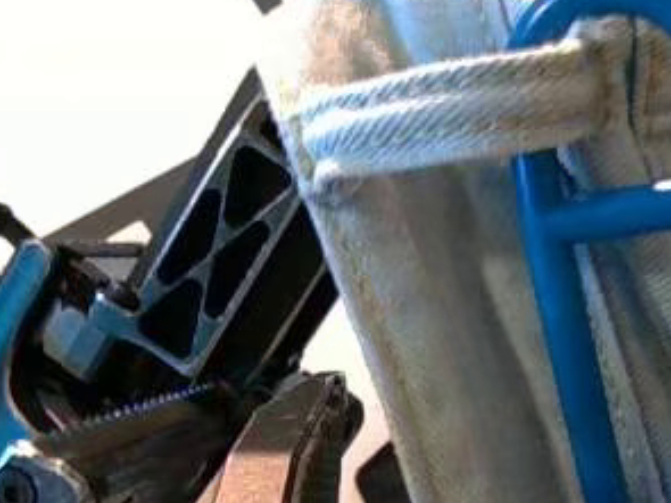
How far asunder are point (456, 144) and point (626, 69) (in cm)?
2.3

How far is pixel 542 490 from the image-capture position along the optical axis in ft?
0.388

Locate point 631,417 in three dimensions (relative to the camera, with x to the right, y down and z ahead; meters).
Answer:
(0.037, 0.021, 0.111)

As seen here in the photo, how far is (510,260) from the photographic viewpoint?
4.47 inches

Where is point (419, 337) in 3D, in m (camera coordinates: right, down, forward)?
(0.010, 0.011, 0.112)

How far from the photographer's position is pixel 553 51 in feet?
0.312

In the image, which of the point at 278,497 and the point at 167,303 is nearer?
the point at 278,497

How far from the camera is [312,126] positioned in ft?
0.353

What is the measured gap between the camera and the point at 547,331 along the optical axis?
0.363 feet

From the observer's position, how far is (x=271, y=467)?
86mm

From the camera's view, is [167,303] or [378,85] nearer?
[378,85]

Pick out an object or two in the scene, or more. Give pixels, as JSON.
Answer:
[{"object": "blue hanger", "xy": [567, 308]}]

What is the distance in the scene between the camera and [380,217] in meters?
0.109

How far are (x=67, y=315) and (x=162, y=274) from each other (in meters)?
0.017

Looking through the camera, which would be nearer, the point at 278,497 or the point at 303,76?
the point at 278,497

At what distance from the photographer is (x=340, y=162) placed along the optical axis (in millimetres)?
107
